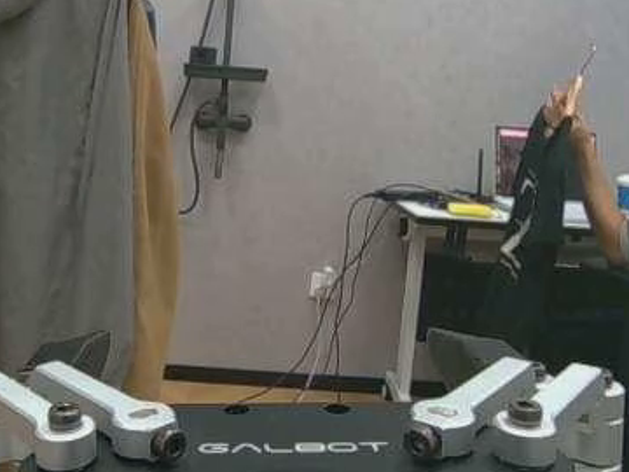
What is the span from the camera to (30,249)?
831mm

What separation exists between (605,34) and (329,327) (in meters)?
1.358

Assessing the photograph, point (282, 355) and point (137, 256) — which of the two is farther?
point (282, 355)

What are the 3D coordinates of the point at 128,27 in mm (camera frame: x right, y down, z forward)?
(-264, -297, 851)

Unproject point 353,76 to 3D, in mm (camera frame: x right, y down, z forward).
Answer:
(127, -533, 2103)

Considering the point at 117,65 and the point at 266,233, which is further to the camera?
the point at 266,233

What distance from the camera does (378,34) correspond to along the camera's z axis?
2086 mm

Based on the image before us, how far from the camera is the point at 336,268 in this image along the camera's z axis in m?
2.243

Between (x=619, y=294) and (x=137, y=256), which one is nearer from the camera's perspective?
(x=137, y=256)

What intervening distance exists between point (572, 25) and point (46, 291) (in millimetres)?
1976

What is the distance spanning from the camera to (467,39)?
2.137 metres

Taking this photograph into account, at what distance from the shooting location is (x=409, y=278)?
6.871ft

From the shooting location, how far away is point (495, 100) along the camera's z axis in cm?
219.8

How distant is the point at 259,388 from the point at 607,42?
166.4 cm

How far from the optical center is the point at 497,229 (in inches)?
75.30

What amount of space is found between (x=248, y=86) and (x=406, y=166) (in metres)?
0.598

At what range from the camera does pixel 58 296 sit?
0.857m
